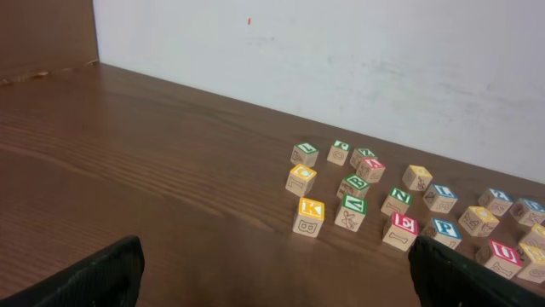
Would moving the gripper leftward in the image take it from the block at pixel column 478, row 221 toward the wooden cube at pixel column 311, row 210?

yes

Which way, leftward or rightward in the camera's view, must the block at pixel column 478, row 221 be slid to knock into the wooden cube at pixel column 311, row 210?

leftward

